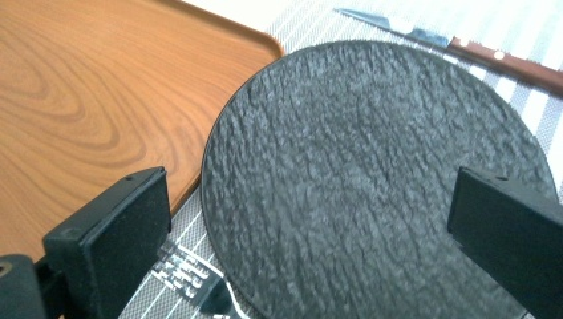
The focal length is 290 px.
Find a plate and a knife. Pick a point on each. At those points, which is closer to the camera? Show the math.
Plate: at (372, 165), depth ≈ 19.0 cm
Knife: at (466, 45), depth ≈ 23.1 cm
Compare the depths: 19.0 < 23.1
Answer: plate
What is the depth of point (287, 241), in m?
0.17
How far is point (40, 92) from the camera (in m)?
0.25
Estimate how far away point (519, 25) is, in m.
0.25
